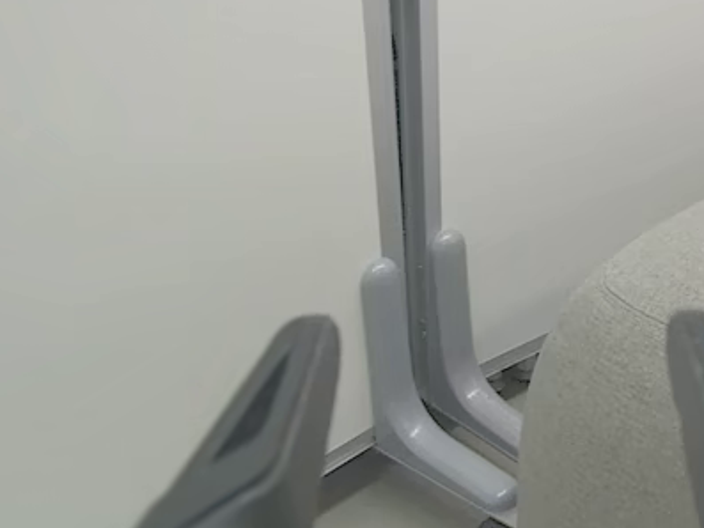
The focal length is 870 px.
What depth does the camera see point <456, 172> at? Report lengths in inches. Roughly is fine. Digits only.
30

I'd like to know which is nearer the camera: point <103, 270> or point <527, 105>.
point <103, 270>

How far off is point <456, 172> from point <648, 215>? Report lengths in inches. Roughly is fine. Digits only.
13

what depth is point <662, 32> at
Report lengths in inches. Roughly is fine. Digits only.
35

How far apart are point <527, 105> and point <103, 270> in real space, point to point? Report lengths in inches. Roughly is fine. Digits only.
16

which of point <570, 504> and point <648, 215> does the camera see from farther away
point <648, 215>

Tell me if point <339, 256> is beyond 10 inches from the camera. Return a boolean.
True

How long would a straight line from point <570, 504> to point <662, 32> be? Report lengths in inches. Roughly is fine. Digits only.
23

